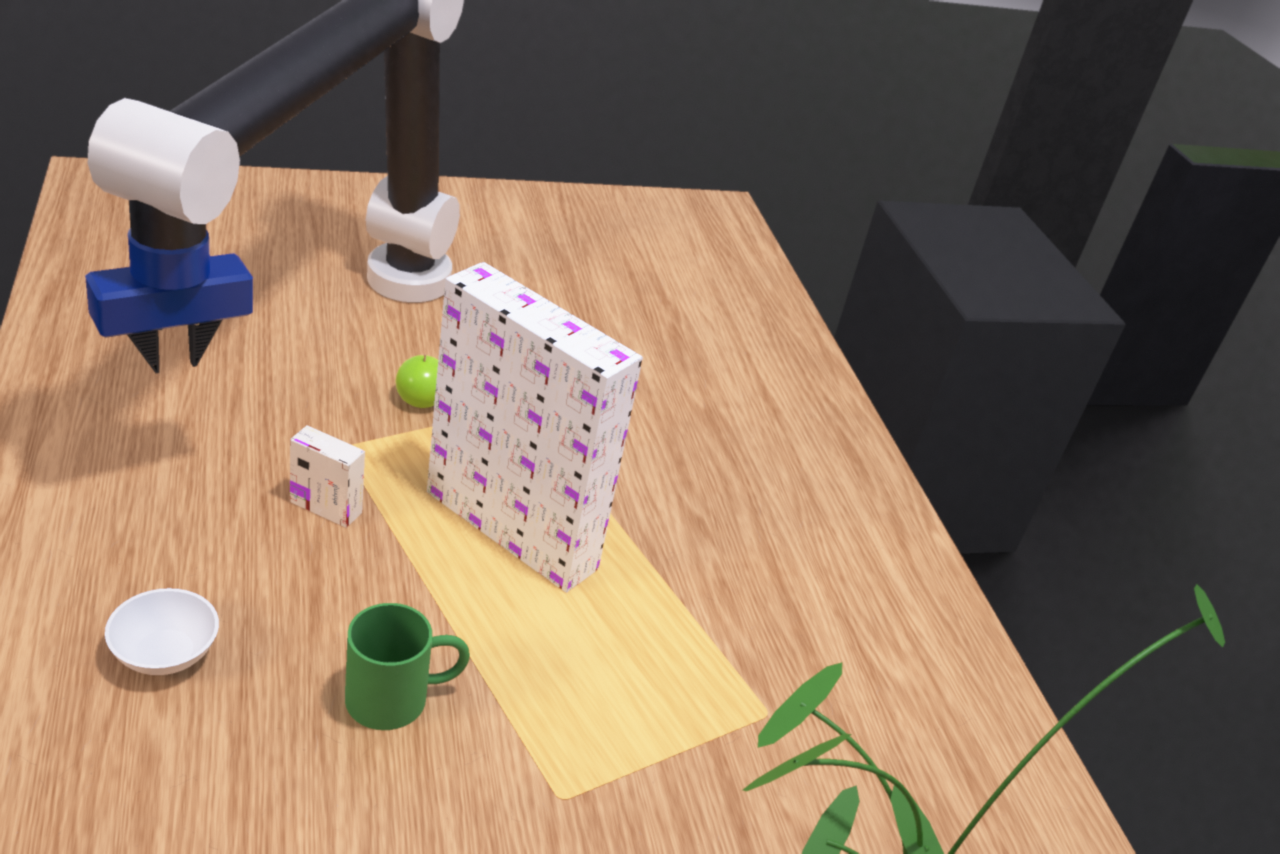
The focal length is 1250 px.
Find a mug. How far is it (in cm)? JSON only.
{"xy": [396, 683], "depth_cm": 108.0}
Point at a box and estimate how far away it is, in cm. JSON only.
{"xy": [326, 476], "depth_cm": 127.8}
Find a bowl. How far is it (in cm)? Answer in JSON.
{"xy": [162, 631], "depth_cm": 115.5}
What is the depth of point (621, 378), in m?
1.14
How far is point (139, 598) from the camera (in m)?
1.14
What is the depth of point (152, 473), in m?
1.32
